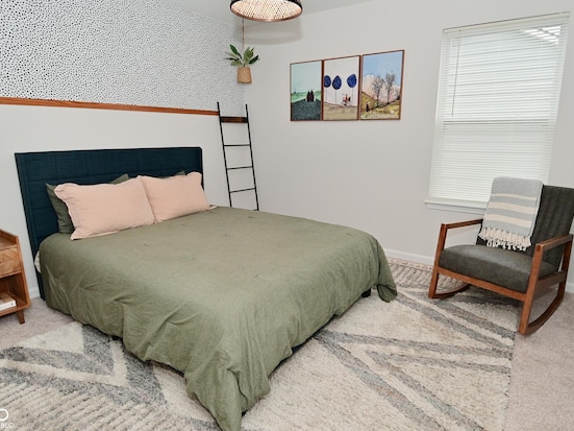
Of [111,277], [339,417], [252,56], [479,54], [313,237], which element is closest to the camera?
[339,417]

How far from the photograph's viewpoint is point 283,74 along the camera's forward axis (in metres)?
4.12

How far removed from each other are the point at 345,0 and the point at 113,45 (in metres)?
2.13

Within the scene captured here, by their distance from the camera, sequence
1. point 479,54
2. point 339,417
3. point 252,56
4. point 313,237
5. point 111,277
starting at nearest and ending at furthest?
point 339,417 → point 111,277 → point 313,237 → point 479,54 → point 252,56

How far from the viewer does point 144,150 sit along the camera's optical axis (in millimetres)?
3436

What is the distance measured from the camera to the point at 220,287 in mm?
1764

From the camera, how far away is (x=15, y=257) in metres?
2.42

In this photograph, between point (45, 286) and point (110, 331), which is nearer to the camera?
point (110, 331)

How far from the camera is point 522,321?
2202mm

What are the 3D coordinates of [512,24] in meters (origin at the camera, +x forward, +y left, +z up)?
(2.83, -1.79, 1.52)

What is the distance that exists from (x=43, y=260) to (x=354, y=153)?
2.86 meters

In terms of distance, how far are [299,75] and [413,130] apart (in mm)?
1419

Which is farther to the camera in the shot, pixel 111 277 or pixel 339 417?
pixel 111 277

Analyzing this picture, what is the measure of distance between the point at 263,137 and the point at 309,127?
67 cm

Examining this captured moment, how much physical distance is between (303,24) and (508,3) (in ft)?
6.37

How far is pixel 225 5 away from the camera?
11.8 feet

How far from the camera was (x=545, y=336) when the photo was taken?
226 cm

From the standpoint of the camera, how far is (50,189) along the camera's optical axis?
277 cm

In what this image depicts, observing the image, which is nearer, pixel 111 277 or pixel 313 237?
pixel 111 277

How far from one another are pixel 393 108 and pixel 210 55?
79.9 inches

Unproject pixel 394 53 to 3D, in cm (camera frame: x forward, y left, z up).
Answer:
(338, -101, 152)

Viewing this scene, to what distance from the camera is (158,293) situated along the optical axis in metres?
1.84

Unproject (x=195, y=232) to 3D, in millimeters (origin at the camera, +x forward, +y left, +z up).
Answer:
(2715, 672, -123)
